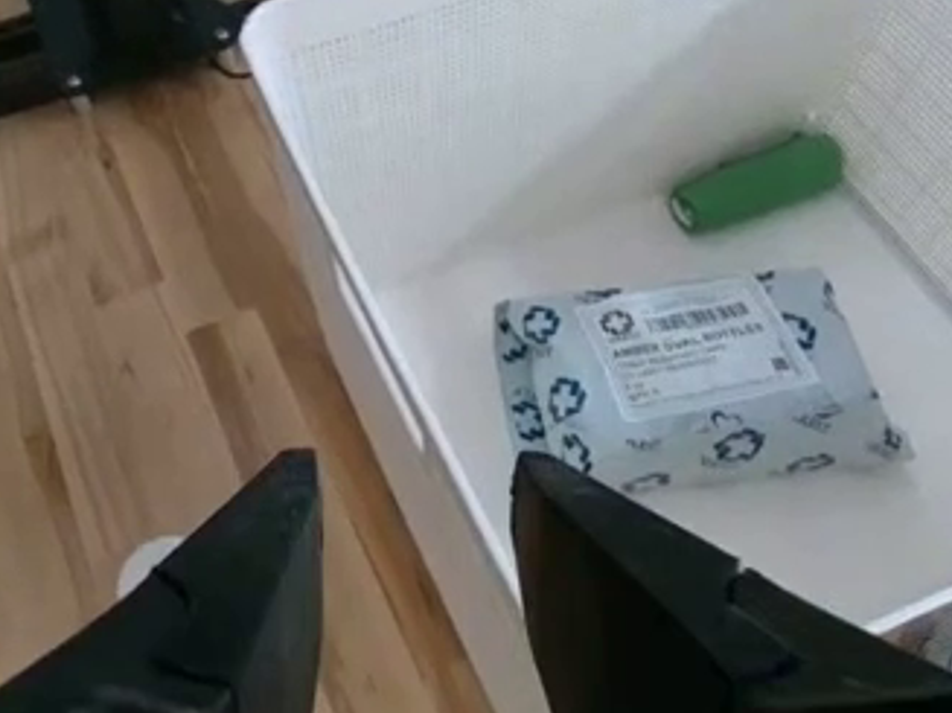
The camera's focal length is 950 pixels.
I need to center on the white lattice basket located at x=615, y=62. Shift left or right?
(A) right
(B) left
(A)
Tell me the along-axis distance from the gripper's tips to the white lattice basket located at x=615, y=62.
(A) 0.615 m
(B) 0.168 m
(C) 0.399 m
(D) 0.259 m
(C)
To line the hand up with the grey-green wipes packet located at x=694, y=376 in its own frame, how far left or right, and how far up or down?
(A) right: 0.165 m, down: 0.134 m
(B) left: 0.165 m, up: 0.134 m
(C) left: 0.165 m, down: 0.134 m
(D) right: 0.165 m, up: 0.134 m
(A)
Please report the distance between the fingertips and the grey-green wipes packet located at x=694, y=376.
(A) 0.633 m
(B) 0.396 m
(B)
